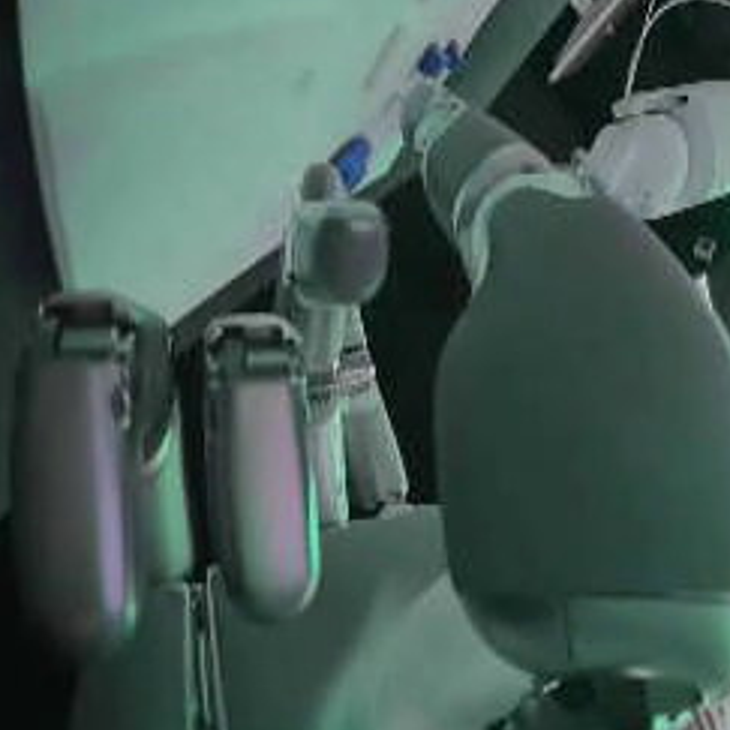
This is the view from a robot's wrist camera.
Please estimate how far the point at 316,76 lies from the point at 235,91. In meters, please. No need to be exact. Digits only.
0.06
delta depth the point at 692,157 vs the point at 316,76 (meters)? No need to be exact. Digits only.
0.08
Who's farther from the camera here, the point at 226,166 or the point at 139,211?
point at 226,166
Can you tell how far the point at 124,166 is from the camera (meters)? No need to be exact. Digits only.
0.15
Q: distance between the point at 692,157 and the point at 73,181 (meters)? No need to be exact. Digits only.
0.48
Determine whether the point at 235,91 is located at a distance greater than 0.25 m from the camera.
No
